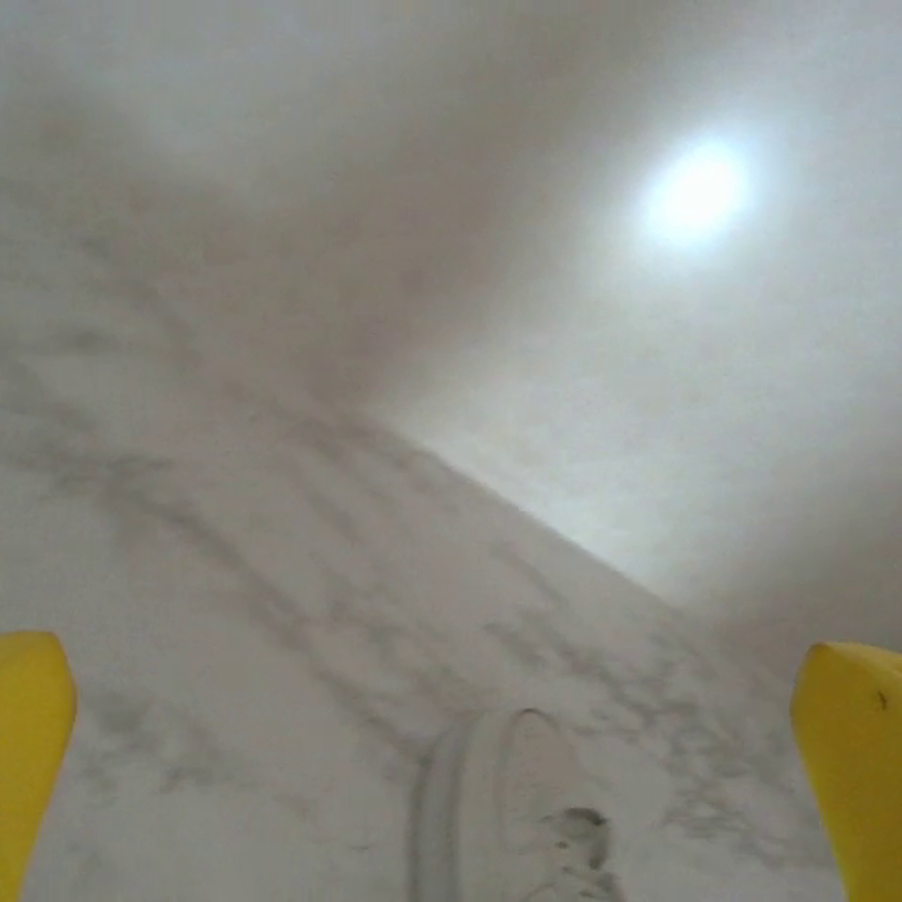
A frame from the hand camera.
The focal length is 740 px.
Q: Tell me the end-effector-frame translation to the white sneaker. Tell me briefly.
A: That's 40 mm right, 285 mm down and 163 mm forward.
